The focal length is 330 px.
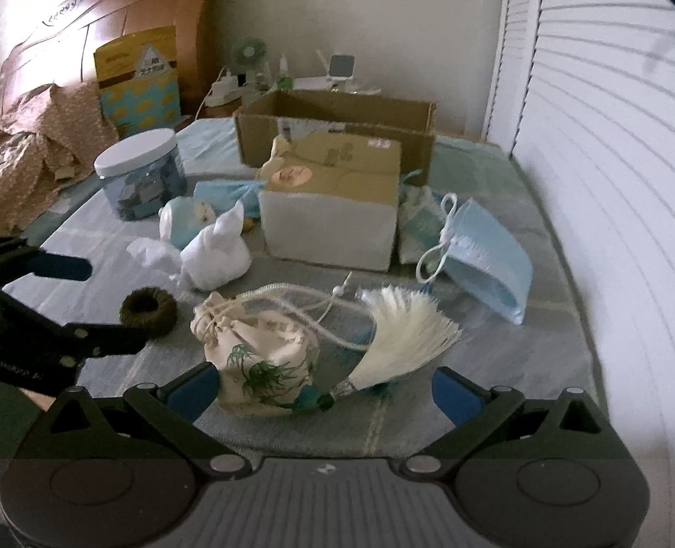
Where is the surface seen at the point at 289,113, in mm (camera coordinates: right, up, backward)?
(-68, 236, -444)

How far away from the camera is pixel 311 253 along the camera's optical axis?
24.4cm

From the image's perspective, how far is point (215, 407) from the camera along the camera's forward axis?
0.533ft

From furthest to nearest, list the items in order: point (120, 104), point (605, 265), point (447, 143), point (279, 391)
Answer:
point (120, 104), point (447, 143), point (605, 265), point (279, 391)

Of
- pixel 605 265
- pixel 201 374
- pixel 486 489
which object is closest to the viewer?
pixel 486 489

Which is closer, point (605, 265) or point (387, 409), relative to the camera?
point (387, 409)

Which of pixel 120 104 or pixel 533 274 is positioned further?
pixel 120 104

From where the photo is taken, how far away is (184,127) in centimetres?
73.5

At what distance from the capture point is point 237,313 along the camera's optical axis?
176 millimetres

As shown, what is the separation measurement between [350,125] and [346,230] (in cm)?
15.0

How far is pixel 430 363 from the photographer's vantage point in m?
0.187

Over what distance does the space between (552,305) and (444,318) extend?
0.338 ft

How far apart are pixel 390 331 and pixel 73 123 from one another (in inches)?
37.11

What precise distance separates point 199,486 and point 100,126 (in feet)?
3.154

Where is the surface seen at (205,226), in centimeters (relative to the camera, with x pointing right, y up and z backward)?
(-10.4, 3.9, -24.8)

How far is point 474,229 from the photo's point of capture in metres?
0.205

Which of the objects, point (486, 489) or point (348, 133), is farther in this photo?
point (348, 133)

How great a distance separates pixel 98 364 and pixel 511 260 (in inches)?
11.49

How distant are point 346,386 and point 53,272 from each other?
0.225 m

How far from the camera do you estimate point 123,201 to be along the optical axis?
29.2 centimetres

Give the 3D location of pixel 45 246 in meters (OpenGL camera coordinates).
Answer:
(-0.349, 0.039, -0.282)

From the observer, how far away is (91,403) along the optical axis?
0.064 m

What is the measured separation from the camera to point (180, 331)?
0.659 ft
